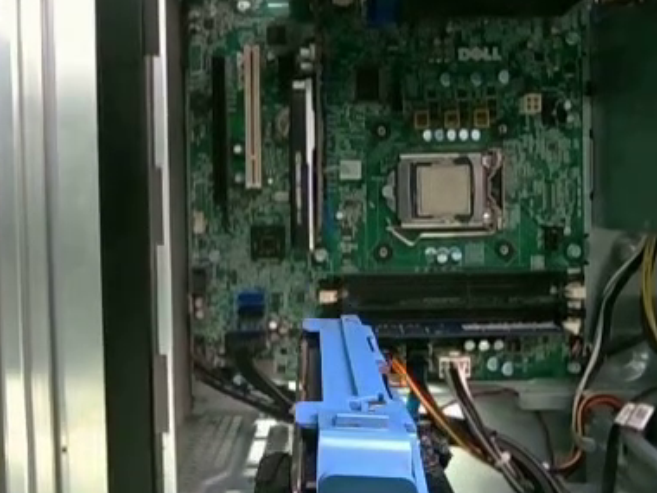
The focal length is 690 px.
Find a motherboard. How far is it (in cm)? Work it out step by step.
Location: (388, 173)
Edge pixels: (189, 185), (585, 185)
Span in pixels = 585 - 189 = 396 px
Real span: about 24.6 cm
Distance = focal length * real span / span in pixels = 690 * 24.6 / 396 = 42.9 cm
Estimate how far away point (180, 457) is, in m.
0.356
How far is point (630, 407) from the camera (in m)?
0.366
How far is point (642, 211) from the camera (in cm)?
36.3
